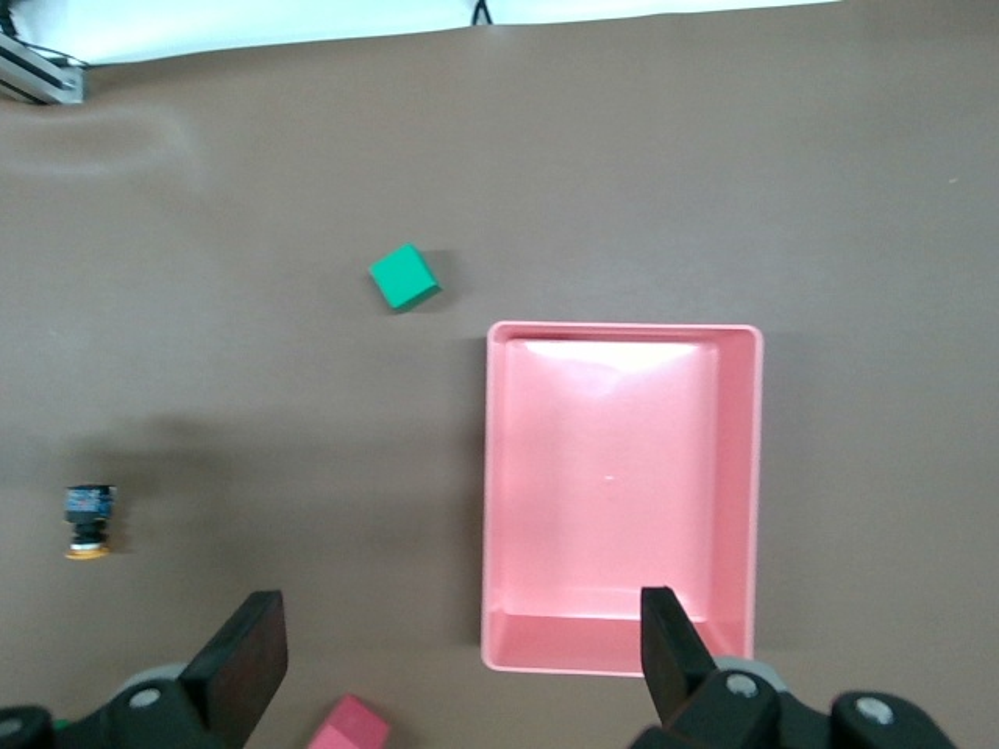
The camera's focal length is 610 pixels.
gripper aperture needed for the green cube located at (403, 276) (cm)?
roughly 5.3 centimeters

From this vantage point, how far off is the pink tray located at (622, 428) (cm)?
roughly 63.6 centimeters

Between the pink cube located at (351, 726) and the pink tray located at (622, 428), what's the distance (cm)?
roughly 42.3 centimeters

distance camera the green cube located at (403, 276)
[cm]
roughly 60.1 centimeters

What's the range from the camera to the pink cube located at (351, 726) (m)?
roughly 0.630 meters

